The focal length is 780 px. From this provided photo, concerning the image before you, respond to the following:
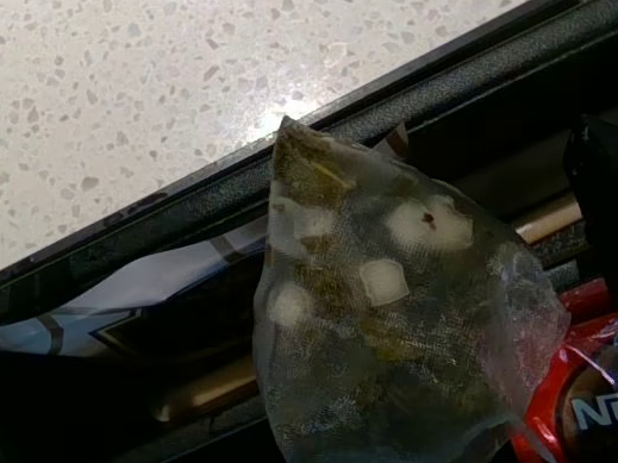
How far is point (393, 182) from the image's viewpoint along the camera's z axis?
4.42 inches

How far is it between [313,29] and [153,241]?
0.13 metres

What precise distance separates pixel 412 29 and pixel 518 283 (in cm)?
13.7

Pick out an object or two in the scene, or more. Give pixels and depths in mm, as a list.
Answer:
- greyish tea bag [397,333]: 107 mm
- red packet [598,417]: 172 mm

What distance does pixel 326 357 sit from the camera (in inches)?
4.19

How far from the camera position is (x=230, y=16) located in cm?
23.6

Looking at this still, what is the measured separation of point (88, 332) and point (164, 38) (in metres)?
0.12

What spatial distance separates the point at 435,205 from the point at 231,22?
14.4cm

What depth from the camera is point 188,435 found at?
0.468ft

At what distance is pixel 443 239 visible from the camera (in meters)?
0.11

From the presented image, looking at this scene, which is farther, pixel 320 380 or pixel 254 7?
pixel 254 7

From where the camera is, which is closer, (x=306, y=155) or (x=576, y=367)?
(x=306, y=155)

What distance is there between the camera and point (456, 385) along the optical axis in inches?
4.28

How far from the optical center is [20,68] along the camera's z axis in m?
0.24

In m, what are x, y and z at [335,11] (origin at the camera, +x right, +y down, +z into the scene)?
(0.008, -0.068, 0.234)

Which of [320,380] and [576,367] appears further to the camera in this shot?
[576,367]

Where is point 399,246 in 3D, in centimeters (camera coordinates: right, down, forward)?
(1.2, 0.2, 10.9)

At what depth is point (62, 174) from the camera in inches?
9.35
